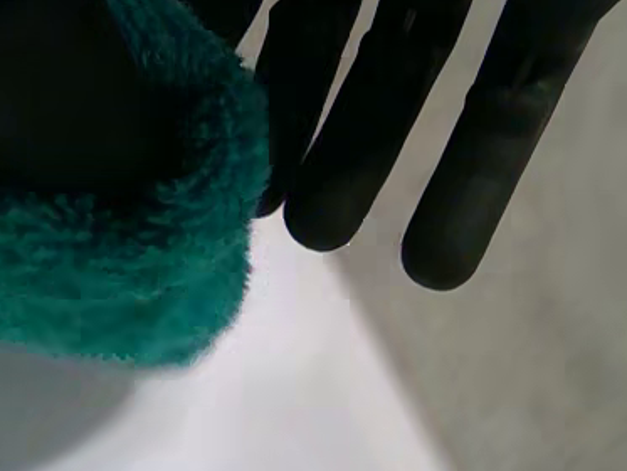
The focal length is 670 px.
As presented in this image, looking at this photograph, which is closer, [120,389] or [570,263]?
[120,389]

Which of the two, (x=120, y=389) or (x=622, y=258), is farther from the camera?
(x=622, y=258)

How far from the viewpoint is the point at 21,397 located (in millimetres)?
220

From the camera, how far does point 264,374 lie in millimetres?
394

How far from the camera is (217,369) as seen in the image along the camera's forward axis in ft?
1.14

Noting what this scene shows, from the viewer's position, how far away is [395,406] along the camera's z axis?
1.968 feet

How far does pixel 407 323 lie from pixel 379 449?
18.6 cm

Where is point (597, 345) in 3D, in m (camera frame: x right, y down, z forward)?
(0.251, 0.099, 0.616)

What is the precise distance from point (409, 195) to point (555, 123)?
5.59 inches

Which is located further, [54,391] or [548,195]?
[548,195]

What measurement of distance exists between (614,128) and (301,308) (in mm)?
320

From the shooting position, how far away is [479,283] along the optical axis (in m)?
0.64

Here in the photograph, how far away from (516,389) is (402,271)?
0.498ft

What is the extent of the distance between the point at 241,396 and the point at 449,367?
0.35 m

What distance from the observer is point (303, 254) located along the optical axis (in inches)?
23.22

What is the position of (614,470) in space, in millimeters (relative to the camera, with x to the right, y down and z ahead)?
(268, 211, 615)

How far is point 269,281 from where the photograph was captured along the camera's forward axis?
1.574ft

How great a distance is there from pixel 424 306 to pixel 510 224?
111 mm

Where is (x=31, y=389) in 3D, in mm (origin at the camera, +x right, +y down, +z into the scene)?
(-101, 55, 226)

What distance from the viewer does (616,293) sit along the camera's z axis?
610 millimetres

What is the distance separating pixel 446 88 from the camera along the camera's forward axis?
0.65 metres
